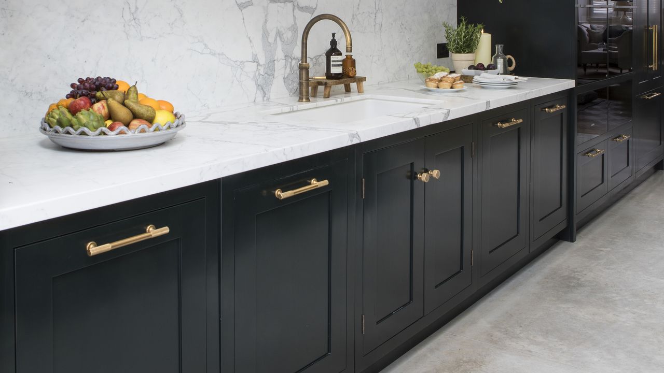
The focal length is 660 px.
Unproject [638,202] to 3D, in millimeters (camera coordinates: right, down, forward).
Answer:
(2111, 109, 4566)

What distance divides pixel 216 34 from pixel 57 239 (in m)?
1.36

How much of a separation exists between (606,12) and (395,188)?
93.6 inches

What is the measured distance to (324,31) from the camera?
2943mm

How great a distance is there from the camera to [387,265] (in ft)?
7.09

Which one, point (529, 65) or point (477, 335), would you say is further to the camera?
point (529, 65)

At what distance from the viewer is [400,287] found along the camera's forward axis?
225cm

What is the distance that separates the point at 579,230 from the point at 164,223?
10.4 ft

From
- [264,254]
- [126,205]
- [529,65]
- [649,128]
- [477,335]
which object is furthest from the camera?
[649,128]

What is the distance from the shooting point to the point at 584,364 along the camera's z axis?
2.37 meters

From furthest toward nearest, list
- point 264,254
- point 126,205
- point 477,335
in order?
point 477,335, point 264,254, point 126,205

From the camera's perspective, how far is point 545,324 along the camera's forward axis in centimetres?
270

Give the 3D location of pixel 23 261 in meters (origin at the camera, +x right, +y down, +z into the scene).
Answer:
(-0.53, 0.13, 1.14)

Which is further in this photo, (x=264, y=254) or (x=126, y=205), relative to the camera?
(x=264, y=254)

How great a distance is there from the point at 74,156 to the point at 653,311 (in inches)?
94.5

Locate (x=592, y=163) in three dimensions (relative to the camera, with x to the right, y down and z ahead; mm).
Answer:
(1500, -130, 3828)

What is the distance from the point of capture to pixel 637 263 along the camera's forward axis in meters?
3.37

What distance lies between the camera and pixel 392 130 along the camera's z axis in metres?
2.05

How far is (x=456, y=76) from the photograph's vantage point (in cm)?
296

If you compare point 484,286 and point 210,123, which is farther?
point 484,286

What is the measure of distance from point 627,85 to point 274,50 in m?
2.68

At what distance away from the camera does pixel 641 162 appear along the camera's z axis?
4.74 m

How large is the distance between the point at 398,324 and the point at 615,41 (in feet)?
8.60
